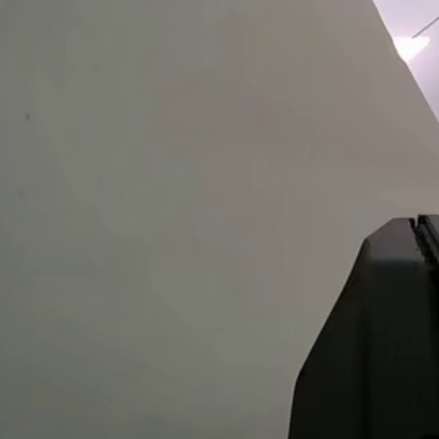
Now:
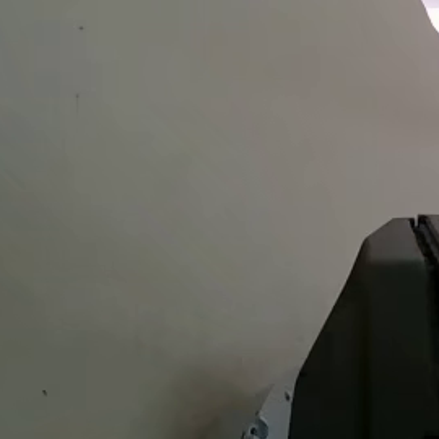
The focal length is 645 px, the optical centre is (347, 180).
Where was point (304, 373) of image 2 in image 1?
on the gripper
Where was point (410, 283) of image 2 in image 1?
on the gripper
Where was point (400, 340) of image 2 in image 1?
on the gripper
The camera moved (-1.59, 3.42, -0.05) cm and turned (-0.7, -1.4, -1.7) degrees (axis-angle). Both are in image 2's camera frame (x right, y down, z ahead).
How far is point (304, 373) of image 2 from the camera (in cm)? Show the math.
In image 1: it moves with the camera, so can't triangulate
Depth by eye ≈ 7.1 cm
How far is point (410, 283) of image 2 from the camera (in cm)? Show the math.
In image 1: it moves with the camera, so can't triangulate
Depth by eye ≈ 7.4 cm
